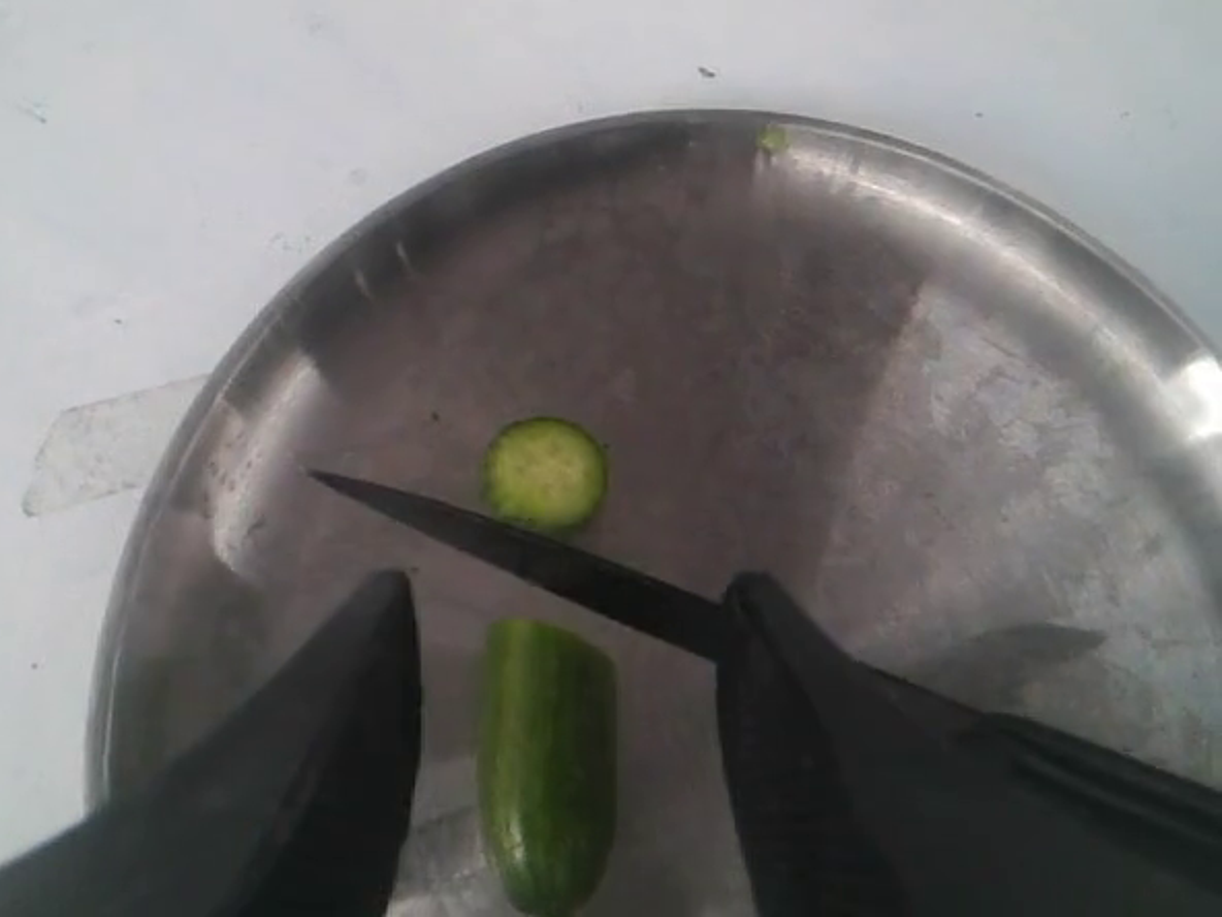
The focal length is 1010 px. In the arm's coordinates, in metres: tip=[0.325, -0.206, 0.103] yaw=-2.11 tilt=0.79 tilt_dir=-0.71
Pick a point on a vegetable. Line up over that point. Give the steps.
Vegetable: at (548, 752)
Where the gripper would land: (508, 703)
Gap right in the image ~ 0.007 m
Gap up in the image ~ -0.009 m
Image right, in the arm's axes = (cos(yaw), sin(yaw)) = (cos(-2.11), sin(-2.11)) = (-0.513, -0.858)
Image up, in the arm's axes = (-sin(yaw), cos(yaw)) = (0.858, -0.513)
Move = gap right * image right + gap up * image up = 0.007 * (-0.513, -0.858) + (-0.009) * (0.858, -0.513) = (-0.011, -0.001) m
New position = tip + move = (0.325, -0.206) + (-0.011, -0.001) = (0.314, -0.207) m
Length of the move = sqrt((-0.011)**2 + (-0.001)**2) = 0.011 m
Lined up before moving (within 0.02 m)? 0.011 < 0.02, so yes
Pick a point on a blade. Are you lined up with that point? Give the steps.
Blade: at (521, 552)
Where the gripper would land: (508, 703)
Gap right in the image ~ 0.005 m
Gap up in the image ~ 0.031 m
Image right, in the arm's axes = (cos(yaw), sin(yaw)) = (cos(-2.11), sin(-2.11)) = (-0.513, -0.858)
Image up, in the arm's axes = (-sin(yaw), cos(yaw)) = (0.858, -0.513)
Move = gap right * image right + gap up * image up = 0.005 * (-0.513, -0.858) + 0.031 * (0.858, -0.513) = (0.024, -0.020) m
New position = tip + move = (0.325, -0.206) + (0.024, -0.020) = (0.349, -0.226) m
Length of the move = sqrt(0.024**2 + (-0.020)**2) = 0.031 m
Lined up (within 0.02 m)? 0.031 >= 0.02, so no
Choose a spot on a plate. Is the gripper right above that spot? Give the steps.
Plate: at (1016, 403)
Where the gripper would land: (508, 703)
Gap right in the image ~ 0.121 m
Gap up in the image ~ 0.071 m
Image right, in the arm's axes = (cos(yaw), sin(yaw)) = (cos(-2.11), sin(-2.11)) = (-0.513, -0.858)
Image up, in the arm's axes = (-sin(yaw), cos(yaw)) = (0.858, -0.513)
Move = gap right * image right + gap up * image up = 0.121 * (-0.513, -0.858) + 0.071 * (0.858, -0.513) = (-0.001, -0.140) m
New position = tip + move = (0.325, -0.206) + (-0.001, -0.140) = (0.324, -0.346) m
Length of the move = sqrt((-0.001)**2 + (-0.140)**2) = 0.140 m
Lined up (within 0.02 m)? 0.140 >= 0.02, so no
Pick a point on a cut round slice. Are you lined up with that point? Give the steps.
Cut round slice: at (548, 469)
Where the gripper would land: (508, 703)
Gap right in the image ~ 0.007 m
Gap up in the image ~ 0.044 m
Image right, in the arm's axes = (cos(yaw), sin(yaw)) = (cos(-2.11), sin(-2.11)) = (-0.513, -0.858)
Image up, in the arm's axes = (-sin(yaw), cos(yaw)) = (0.858, -0.513)
Move = gap right * image right + gap up * image up = 0.007 * (-0.513, -0.858) + 0.044 * (0.858, -0.513) = (0.034, -0.029) m
New position = tip + move = (0.325, -0.206) + (0.034, -0.029) = (0.359, -0.235) m
Length of the move = sqrt(0.034**2 + (-0.029)**2) = 0.045 m
Lined up (within 0.02 m)? 0.045 >= 0.02, so no
